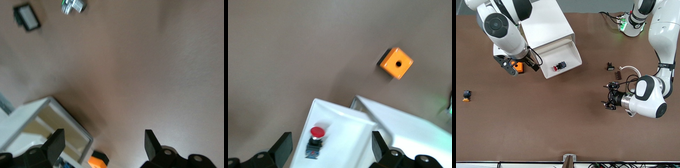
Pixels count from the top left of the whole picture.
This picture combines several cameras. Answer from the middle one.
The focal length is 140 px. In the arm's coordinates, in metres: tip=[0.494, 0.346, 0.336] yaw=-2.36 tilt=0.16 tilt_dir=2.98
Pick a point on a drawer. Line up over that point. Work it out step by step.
Drawer: at (333, 109)
Where the gripper would land: (327, 78)
Gap right in the picture ≈ 0.010 m
Gap up in the picture ≈ -0.034 m
Picture right, in the arm's axes = (cos(yaw), sin(yaw)) = (cos(-2.36), sin(-2.36)) = (-0.710, -0.704)
Picture up, in the arm's axes = (-sin(yaw), cos(yaw)) = (0.704, -0.710)
Move = gap right × picture right + gap up × picture up = 0.010 × (-0.710, -0.704) + (-0.034) × (0.704, -0.710) = (-0.031, 0.017) m
Goal = tip + move = (0.494, 0.346) + (-0.031, 0.017) = (0.463, 0.363) m
Length of the move = √((-0.031)² + 0.017²) = 0.035 m
Lined up before the move (within 0.02 m)? 0.035 ≥ 0.02, so no
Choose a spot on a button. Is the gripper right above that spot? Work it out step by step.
Button: at (316, 141)
Where the gripper would land: (327, 78)
Gap right in the picture ≈ -0.036 m
Gap up in the picture ≈ -0.122 m
Picture right, in the arm's axes = (cos(yaw), sin(yaw)) = (cos(-2.36), sin(-2.36)) = (-0.710, -0.704)
Picture up, in the arm's axes = (-sin(yaw), cos(yaw)) = (0.704, -0.710)
Move = gap right × picture right + gap up × picture up = -0.036 × (-0.710, -0.704) + (-0.122) × (0.704, -0.710) = (-0.060, 0.112) m
Goal = tip + move = (0.494, 0.346) + (-0.060, 0.112) = (0.434, 0.458) m
Length of the move = √((-0.060)² + 0.112²) = 0.127 m
Lined up (within 0.02 m)? 0.127 ≥ 0.02, so no
